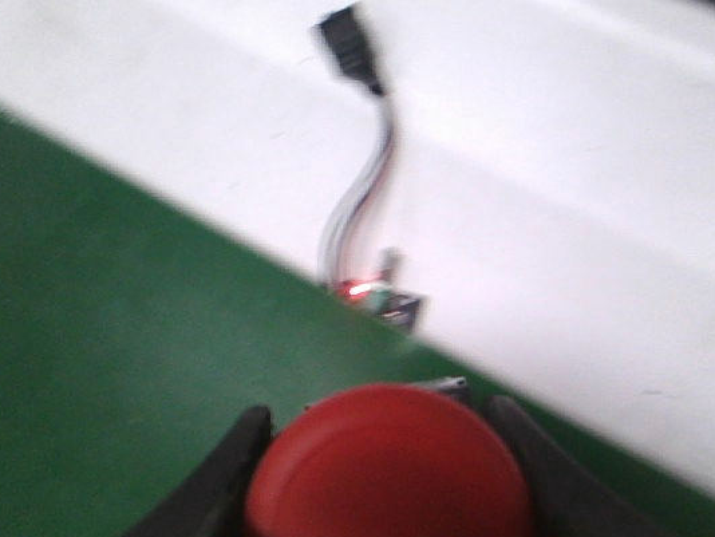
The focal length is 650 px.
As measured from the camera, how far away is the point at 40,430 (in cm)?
21.5

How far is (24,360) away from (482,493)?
0.18 meters

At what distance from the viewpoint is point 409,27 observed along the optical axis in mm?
285

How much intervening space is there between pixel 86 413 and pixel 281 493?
0.15 meters

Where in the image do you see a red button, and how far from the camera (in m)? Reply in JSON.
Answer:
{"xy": [390, 497], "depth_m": 0.080}

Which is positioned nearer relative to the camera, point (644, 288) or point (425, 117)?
point (644, 288)

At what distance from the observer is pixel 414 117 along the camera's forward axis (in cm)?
27.9

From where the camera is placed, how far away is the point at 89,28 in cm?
30.8

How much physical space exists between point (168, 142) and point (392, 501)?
0.24 meters

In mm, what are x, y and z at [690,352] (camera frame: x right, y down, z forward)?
(125, 32, 244)

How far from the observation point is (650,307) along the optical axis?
250 millimetres

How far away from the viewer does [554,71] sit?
274 millimetres

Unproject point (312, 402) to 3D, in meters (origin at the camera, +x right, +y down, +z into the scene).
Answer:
(-0.014, 0.041, 0.202)

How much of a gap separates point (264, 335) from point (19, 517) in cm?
9.7

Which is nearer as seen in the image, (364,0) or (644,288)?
(644,288)

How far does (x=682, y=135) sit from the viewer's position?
0.26m

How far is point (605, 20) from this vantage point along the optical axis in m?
0.27

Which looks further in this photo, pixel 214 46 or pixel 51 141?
pixel 214 46
